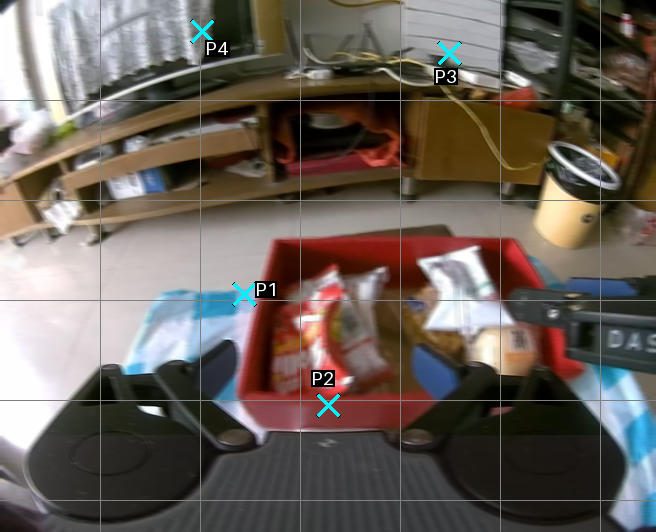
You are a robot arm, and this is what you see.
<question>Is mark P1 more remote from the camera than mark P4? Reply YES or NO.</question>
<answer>NO</answer>
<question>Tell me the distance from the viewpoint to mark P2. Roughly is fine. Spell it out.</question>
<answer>One hundred ninety-two millimetres</answer>
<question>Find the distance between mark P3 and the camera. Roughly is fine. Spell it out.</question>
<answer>Seven hundred eighty-nine millimetres</answer>
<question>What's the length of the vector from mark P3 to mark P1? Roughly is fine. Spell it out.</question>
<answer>One thousand forty-two millimetres</answer>
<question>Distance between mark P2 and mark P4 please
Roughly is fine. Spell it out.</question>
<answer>Nine hundred fifty-eight millimetres</answer>
